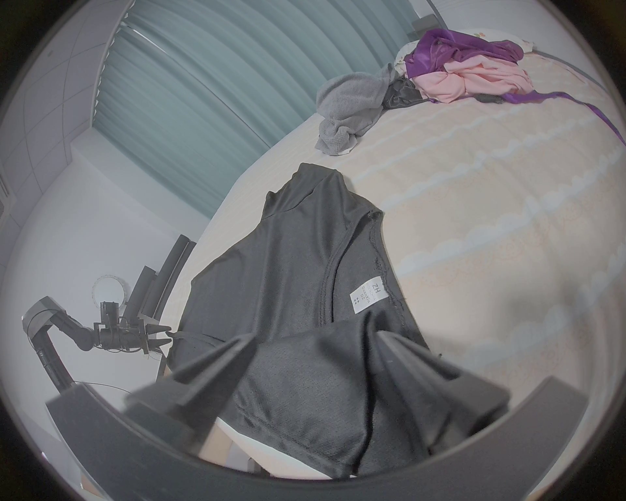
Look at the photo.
[request] How much more remote from the camera is the spot at (269,135) than the spot at (358,132) in inches? Digits only.
[reply] 41.2
[request] Tell me the distance from the viewpoint to the spot at (225,116). (Unit: inches) Digits only.
[reply] 46.9
[request] Determine whether the spot at (412,234) or the spot at (308,104) is closer to the camera.
[reply] spot at (412,234)
[request] From the camera, how far is the spot at (282,180) in inches? Digits only.
[reply] 17.6
